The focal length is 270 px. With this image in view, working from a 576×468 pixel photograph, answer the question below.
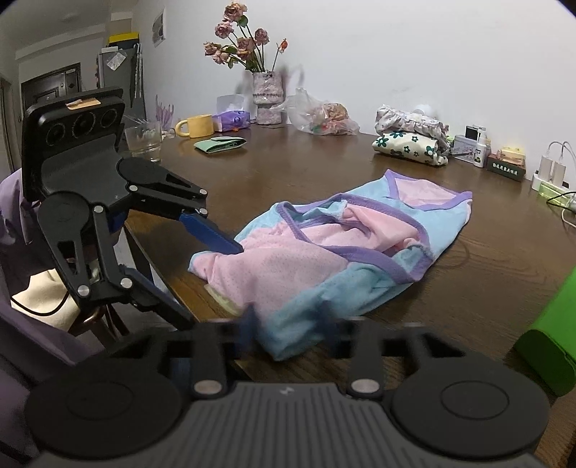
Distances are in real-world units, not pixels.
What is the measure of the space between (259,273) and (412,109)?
0.799 m

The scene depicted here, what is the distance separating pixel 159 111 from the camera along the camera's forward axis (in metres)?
2.353

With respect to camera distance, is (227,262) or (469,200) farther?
(469,200)

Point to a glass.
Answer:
(143,140)

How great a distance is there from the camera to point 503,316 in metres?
0.154

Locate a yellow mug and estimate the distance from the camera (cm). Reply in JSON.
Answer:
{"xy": [196, 126], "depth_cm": 88.2}

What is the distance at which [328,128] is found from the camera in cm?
78.7

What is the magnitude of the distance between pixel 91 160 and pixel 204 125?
825 mm

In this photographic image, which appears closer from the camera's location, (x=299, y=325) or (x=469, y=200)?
(x=299, y=325)

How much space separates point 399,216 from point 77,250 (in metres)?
0.249

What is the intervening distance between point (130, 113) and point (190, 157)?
9.951 ft

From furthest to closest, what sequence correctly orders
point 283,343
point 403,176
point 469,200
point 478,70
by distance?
1. point 478,70
2. point 403,176
3. point 469,200
4. point 283,343

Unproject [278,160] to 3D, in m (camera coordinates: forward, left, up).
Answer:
(0.529, 0.020, 0.174)

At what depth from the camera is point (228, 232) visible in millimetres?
278

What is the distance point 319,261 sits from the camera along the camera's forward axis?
17.5 centimetres

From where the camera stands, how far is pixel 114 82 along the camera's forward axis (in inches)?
92.89

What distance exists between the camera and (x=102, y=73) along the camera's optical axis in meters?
2.216

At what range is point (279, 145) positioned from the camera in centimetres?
65.8

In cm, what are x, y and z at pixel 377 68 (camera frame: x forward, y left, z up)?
(71.9, -29.4, 58.8)
